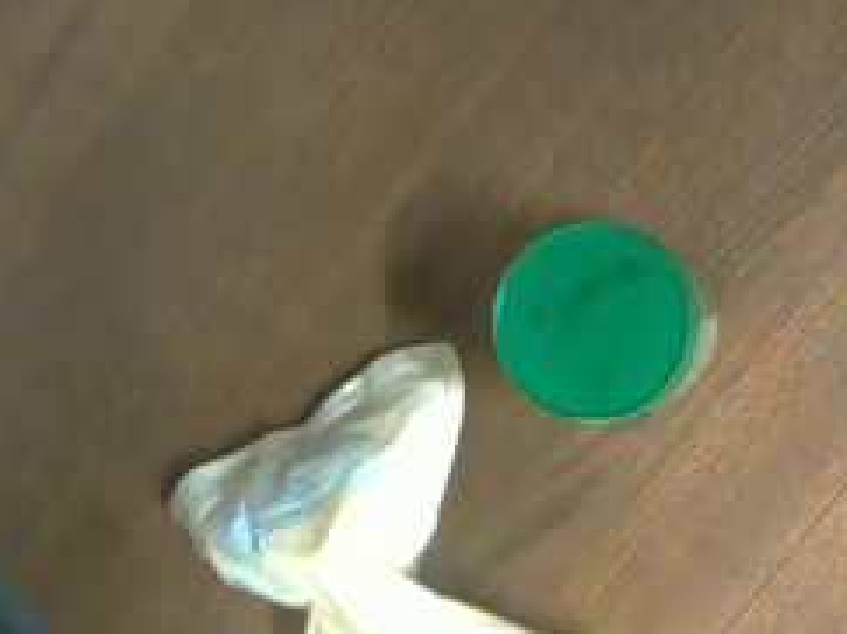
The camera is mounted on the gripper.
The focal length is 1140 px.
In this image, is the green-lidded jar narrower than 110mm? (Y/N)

Y

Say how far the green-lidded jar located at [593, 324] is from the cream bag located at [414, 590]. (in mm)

Somewhere around 118mm.

